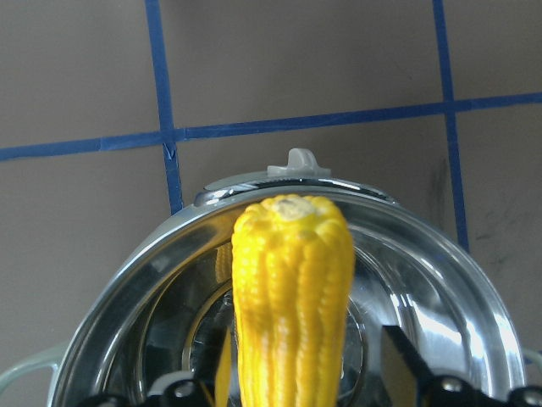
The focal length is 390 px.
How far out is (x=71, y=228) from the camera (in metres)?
0.297

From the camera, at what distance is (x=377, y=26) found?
33.1 centimetres

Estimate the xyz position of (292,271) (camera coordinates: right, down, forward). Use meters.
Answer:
(0.007, 0.028, 0.158)

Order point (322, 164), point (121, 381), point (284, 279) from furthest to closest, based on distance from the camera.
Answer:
1. point (322, 164)
2. point (121, 381)
3. point (284, 279)

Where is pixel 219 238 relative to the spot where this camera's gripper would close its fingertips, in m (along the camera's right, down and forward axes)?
(-0.039, -0.041, 0.031)

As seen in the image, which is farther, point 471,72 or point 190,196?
point 471,72

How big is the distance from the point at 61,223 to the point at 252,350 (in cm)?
20.3

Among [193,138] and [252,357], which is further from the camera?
[193,138]

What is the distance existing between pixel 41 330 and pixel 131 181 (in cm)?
13.1

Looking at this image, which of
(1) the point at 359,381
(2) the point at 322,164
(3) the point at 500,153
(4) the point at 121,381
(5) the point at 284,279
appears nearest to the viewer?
(5) the point at 284,279

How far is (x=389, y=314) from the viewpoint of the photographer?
0.925 ft

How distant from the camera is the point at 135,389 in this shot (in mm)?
242

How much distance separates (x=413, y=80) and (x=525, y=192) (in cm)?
14.7

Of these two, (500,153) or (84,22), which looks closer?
(84,22)

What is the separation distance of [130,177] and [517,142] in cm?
33.6

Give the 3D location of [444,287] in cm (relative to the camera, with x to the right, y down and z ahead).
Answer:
(9.4, 4.7, 21.7)

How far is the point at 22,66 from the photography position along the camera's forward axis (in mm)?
289

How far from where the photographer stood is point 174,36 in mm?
306

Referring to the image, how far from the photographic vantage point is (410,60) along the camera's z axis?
0.336 metres

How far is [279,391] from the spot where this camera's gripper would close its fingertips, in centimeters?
2.4

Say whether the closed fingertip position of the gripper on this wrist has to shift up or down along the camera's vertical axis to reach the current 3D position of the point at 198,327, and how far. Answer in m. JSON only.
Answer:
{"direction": "down", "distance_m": 0.029}

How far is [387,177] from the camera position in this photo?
33.5 cm

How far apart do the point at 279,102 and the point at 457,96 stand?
15.9cm

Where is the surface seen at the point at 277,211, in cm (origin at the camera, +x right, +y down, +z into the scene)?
(0.1, 0.4, 17.3)

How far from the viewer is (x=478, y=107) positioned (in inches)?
13.65

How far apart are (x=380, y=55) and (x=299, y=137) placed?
10.0 cm

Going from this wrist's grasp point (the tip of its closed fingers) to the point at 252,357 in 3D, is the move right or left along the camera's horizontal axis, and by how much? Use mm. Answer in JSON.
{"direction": "left", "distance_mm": 21}
